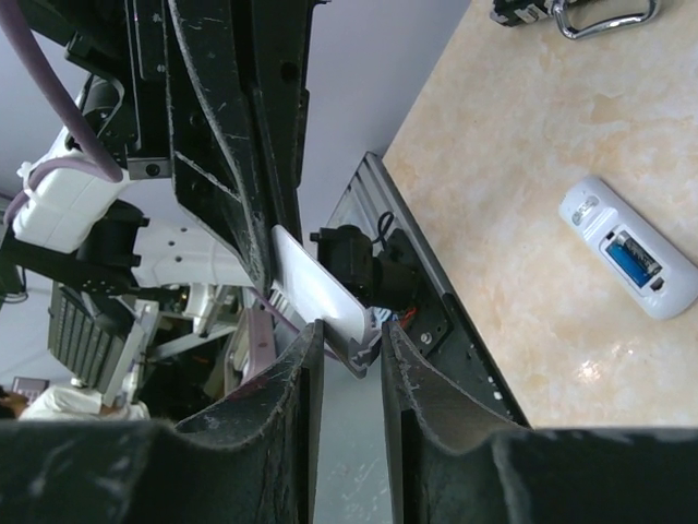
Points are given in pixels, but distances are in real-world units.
What is the distance between the spot at pixel <298, 283> and the spot at pixel <532, 122>, measured point to point? No need to be exact. Tell me briefly.
Answer: approx 43 cm
Judging by depth only, is the spot at pixel <245, 146> nearer to the viewer than the spot at pixel <208, 280>? Return a boolean.
Answer: True
Camera-to-spot at pixel <7, 191> range? No need to be exact. Tell me briefly.
Answer: About 73 cm from the camera.
